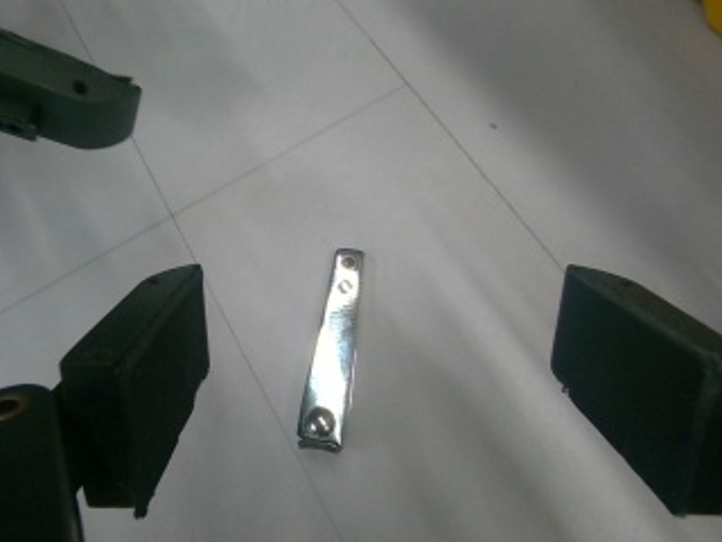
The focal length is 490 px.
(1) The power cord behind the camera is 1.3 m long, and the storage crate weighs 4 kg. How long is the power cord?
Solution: The power cord is 1.3 m long.
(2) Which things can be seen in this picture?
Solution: Nail clipper, dark gripper parts, pale lined surface, bit of something yellow
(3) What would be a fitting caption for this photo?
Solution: A shiny nail clipper lies on a pale surface between dark gripper fingers.
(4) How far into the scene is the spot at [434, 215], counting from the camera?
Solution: 6.1 inches
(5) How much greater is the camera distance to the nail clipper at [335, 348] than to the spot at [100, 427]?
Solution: 2.8 inches
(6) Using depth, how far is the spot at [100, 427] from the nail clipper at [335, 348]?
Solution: 3.0 inches
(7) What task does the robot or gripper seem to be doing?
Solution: It seems to be positioning its open gripper to pick up the nail clipper.
